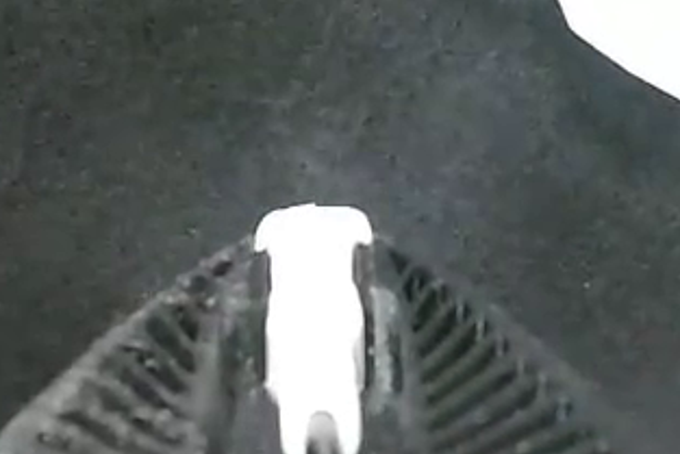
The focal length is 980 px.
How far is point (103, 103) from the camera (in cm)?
18.8
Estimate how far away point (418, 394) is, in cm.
10.1
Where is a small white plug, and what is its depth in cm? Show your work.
Position in the image: (316, 359)
Edges: (263, 337), (366, 337)
Size in the image = 366 - 263 = 103 px
Real size ≈ 1.3 cm
Distance from the camera = focal length · real size / size in the image = 980 · 1.3 / 103 = 12.4 cm
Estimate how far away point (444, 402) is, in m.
0.099
